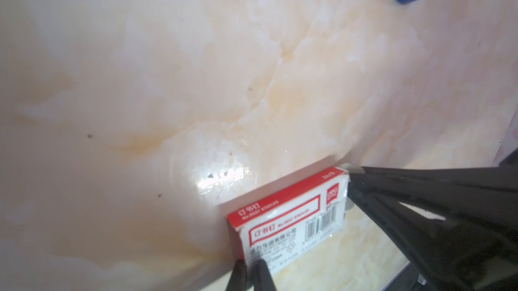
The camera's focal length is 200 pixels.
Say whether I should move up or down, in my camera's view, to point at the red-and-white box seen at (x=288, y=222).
up

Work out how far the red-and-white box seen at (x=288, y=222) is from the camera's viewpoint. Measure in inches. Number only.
4

